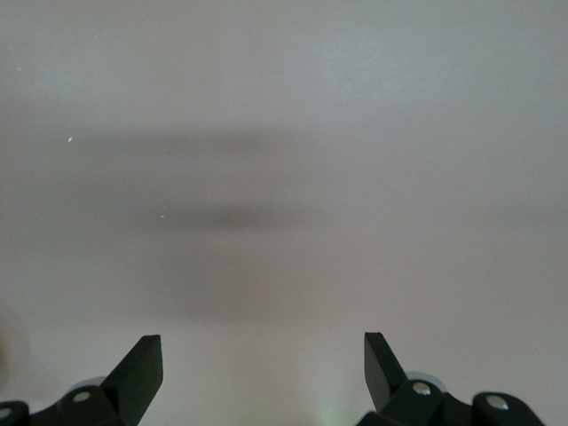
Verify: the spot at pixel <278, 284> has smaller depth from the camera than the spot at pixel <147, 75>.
Nope.
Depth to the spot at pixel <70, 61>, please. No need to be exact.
Roughly 43 cm.
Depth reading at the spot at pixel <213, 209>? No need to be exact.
Roughly 49 cm.
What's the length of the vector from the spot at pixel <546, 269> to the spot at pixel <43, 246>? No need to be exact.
Roughly 75 cm.
